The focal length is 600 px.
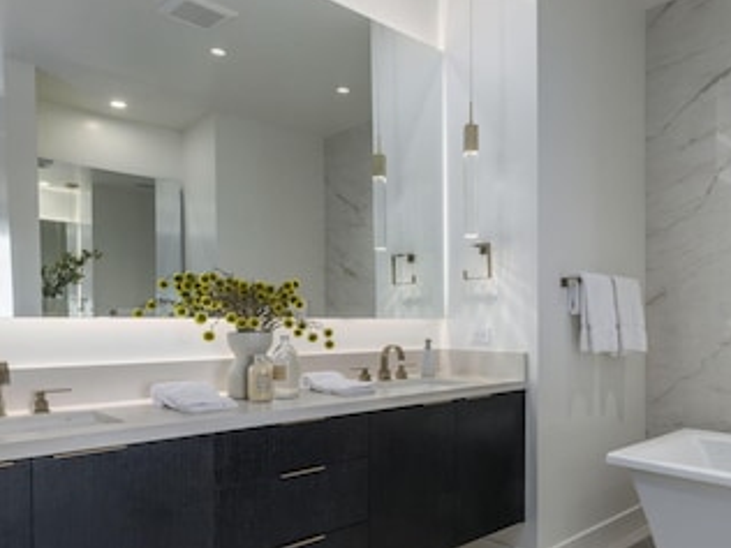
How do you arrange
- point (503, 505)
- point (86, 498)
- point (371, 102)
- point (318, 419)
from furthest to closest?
point (371, 102), point (503, 505), point (318, 419), point (86, 498)

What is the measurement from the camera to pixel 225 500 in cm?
172

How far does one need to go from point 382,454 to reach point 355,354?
687 mm

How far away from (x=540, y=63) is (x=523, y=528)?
80.7 inches

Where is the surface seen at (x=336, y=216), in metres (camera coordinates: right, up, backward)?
(-0.10, 0.26, -2.78)

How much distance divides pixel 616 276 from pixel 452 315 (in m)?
0.85

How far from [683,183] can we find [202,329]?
2.46m

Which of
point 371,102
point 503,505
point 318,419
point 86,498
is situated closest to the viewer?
point 86,498

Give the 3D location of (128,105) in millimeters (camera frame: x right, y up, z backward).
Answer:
(-795, 583, -2326)

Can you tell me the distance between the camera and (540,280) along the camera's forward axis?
2.51m

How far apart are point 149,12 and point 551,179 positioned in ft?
5.46

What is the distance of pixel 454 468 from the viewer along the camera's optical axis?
7.37 ft

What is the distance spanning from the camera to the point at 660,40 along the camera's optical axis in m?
3.12

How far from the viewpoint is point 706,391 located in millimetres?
2817

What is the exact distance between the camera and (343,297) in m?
2.75

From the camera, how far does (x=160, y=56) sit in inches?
93.5

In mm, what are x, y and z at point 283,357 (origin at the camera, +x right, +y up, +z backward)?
(-277, -308, -2257)

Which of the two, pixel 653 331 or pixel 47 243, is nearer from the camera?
pixel 47 243

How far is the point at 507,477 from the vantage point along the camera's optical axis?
2.42 meters

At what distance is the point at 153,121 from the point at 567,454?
2.19m

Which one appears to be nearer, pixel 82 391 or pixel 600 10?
pixel 82 391

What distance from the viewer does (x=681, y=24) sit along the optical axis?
3.02 meters
